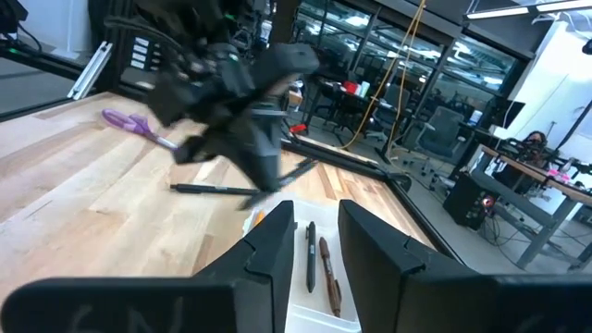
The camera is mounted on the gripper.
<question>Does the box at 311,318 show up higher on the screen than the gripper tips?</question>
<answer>no</answer>
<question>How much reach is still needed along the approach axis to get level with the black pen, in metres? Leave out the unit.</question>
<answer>0.289</answer>
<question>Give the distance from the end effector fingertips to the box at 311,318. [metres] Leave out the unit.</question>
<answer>0.196</answer>
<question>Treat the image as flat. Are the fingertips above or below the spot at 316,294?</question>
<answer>above</answer>
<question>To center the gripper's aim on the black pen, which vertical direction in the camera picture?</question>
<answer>down</answer>
